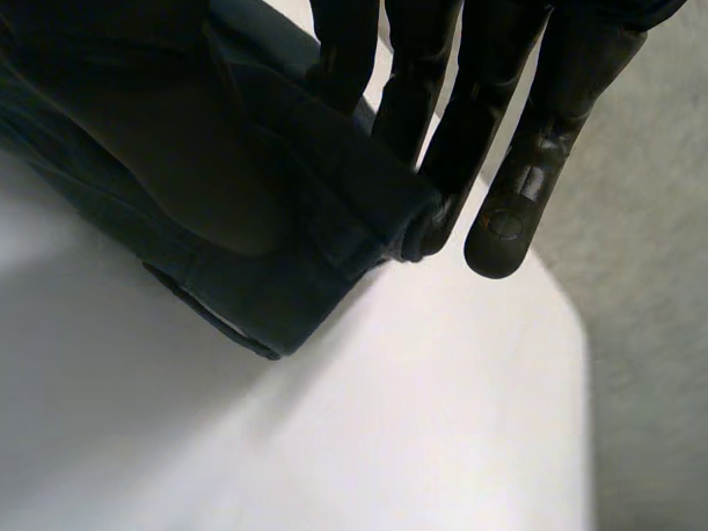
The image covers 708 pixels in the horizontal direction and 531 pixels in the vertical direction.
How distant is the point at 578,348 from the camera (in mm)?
599

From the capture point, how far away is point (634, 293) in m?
0.624

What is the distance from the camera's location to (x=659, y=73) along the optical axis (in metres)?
0.525

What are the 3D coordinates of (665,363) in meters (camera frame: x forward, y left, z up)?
(0.638, -0.439, -0.138)

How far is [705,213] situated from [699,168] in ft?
0.188

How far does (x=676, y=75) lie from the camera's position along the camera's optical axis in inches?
20.46

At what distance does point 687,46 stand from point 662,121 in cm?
8.0

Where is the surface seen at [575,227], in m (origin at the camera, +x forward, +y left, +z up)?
(0.626, -0.305, 0.052)

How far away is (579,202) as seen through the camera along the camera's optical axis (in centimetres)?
61.2

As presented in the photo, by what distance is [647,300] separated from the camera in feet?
2.035

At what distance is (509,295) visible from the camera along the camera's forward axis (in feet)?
1.748

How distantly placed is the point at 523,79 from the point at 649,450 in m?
0.584

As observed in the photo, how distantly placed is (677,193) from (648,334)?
0.201 meters

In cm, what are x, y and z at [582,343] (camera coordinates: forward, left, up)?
(61.2, -30.7, -10.5)

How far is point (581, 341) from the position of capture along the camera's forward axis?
0.616m

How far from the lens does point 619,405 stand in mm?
690

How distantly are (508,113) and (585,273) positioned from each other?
249 millimetres

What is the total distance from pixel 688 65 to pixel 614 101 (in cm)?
7.8
